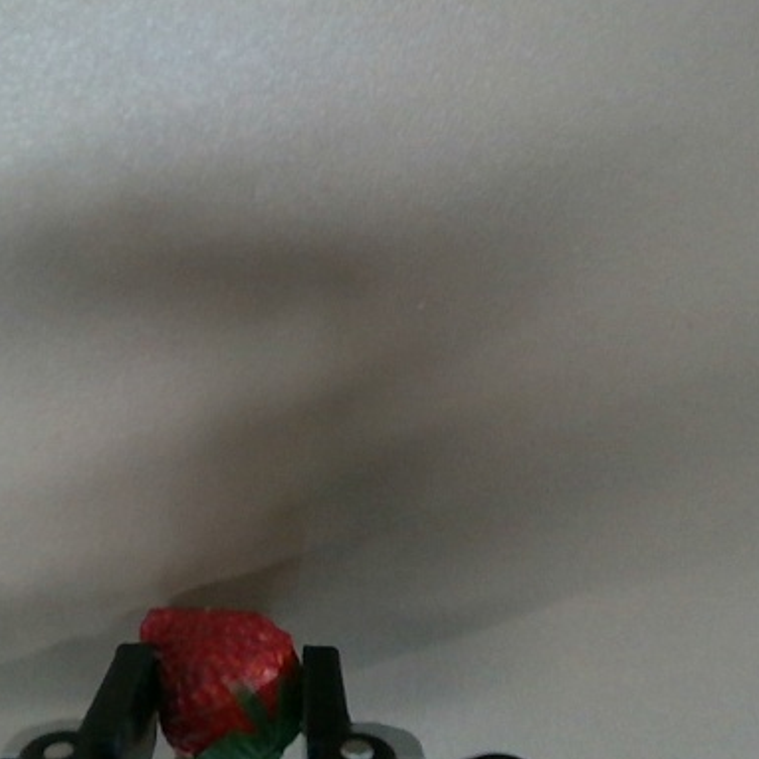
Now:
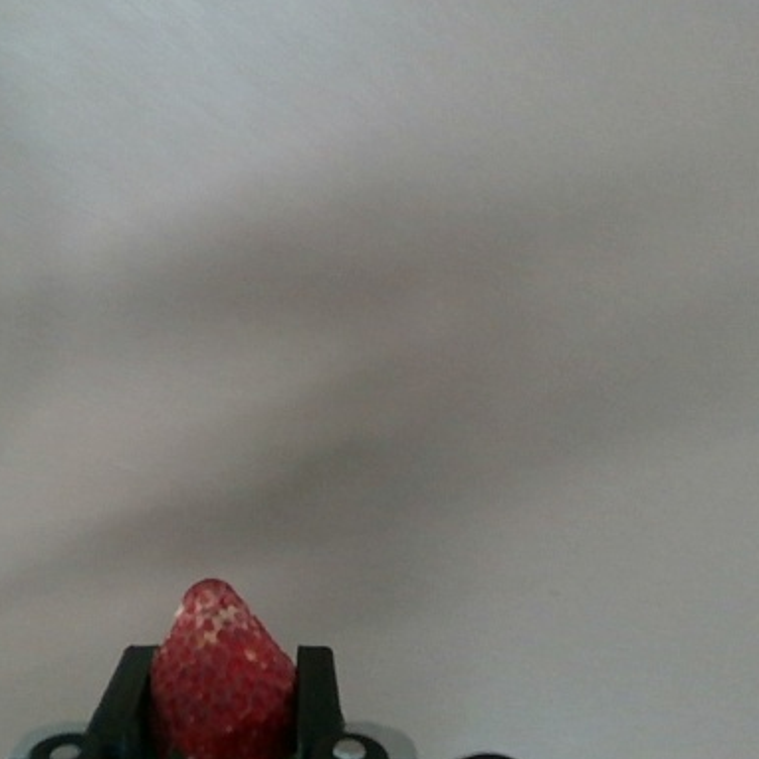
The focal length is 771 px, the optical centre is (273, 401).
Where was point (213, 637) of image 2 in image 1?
moved
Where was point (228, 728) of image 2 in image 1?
moved
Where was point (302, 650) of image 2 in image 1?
on the gripper
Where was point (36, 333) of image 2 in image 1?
out of view
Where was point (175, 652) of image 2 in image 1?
moved
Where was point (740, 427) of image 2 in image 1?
out of view
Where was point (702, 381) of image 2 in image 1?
out of view
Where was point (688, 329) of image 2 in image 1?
[414, 735]
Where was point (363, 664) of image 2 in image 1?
out of view
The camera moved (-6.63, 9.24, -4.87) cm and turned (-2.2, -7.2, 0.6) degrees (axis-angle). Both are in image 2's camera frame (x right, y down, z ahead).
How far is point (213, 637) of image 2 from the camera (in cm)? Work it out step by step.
Same point in image 1: it moved, so can't triangulate
Depth by eye: about 13.9 cm
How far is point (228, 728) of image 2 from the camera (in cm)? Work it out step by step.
Same point in image 1: it moved, so can't triangulate
Depth by eye: about 12.9 cm
